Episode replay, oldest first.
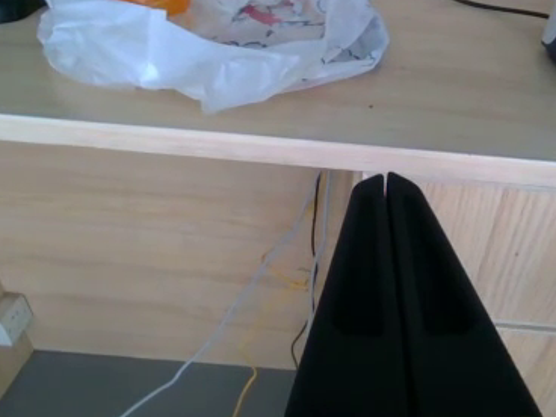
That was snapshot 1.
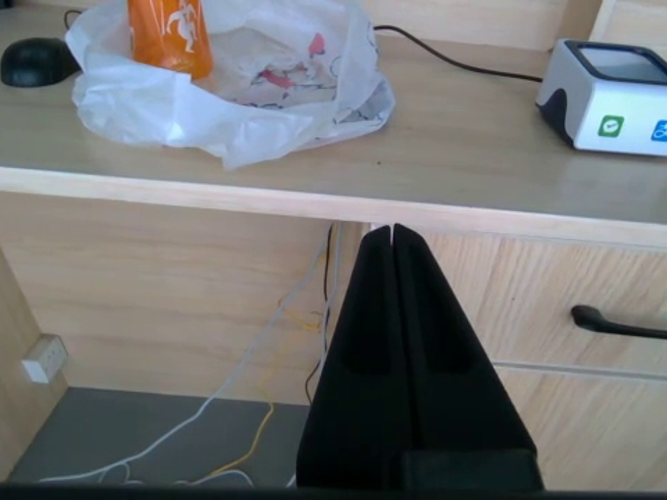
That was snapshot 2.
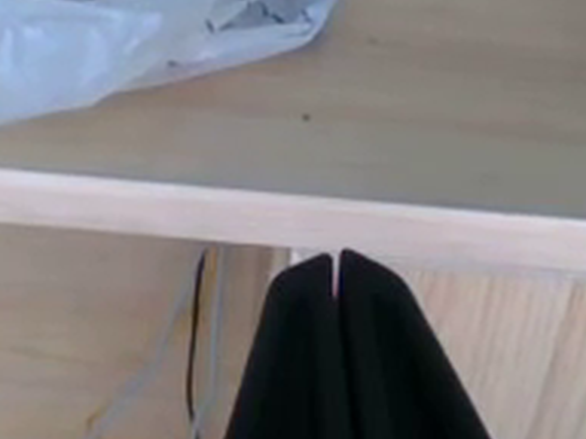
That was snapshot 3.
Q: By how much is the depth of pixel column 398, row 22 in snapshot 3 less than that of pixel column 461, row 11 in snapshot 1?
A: 7.8 centimetres
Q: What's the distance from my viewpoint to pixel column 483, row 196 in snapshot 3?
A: 30.1 centimetres
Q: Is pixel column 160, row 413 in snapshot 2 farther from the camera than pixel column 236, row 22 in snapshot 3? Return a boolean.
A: true
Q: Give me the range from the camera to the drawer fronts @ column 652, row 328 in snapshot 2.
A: 34.5 centimetres
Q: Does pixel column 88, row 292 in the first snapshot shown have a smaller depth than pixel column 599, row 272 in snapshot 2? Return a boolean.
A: false
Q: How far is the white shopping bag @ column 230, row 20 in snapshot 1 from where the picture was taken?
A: 46.0 centimetres
